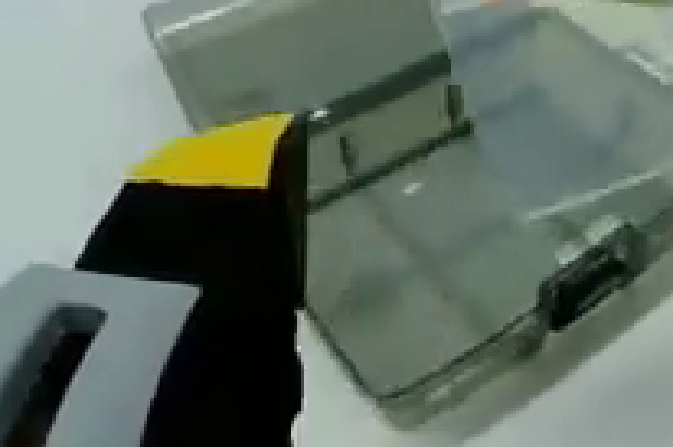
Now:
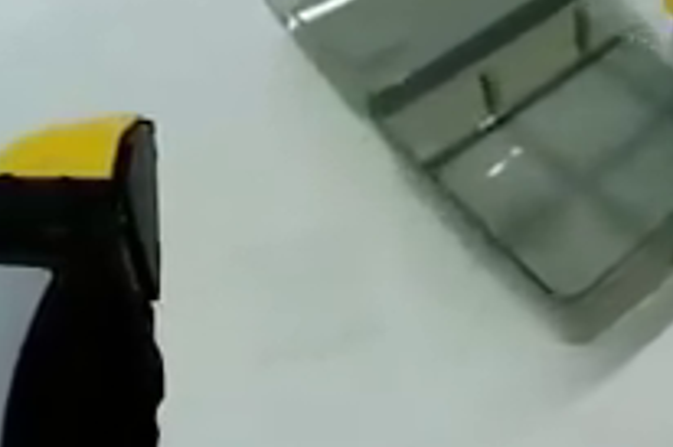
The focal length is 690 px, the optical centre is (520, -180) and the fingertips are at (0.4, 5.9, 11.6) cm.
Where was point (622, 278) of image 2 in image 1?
[453, 375]
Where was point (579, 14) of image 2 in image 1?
[453, 87]
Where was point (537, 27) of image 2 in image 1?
[405, 96]
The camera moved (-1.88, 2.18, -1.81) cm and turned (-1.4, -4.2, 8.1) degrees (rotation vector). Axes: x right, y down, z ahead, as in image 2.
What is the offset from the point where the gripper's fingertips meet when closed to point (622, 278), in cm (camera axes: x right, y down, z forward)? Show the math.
Same point in image 1: (453, 375)
Lens distortion: too large to triangulate
Depth by eye ≈ 17.0 cm
Right of the camera ≈ 3.0 cm
Down from the camera ≈ 13.6 cm
Offset = (right, down, depth) - fingertips = (3.0, 13.6, 17.0) - (0.4, 5.9, 11.6) = (2.6, 7.7, 5.4) cm
Would the fingertips close on that exact spot? no
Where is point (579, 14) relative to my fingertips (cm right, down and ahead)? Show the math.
Same point in image 1: (453, 87)
Lens distortion: too large to triangulate
Depth by eye ≈ 30.2 cm
Right of the camera ≈ 2.7 cm
Down from the camera ≈ 8.8 cm
Offset = (right, down, depth) - fingertips = (2.7, 8.8, 30.2) - (0.4, 5.9, 11.6) = (2.3, 2.9, 18.6) cm
Would the fingertips close on that exact spot? no
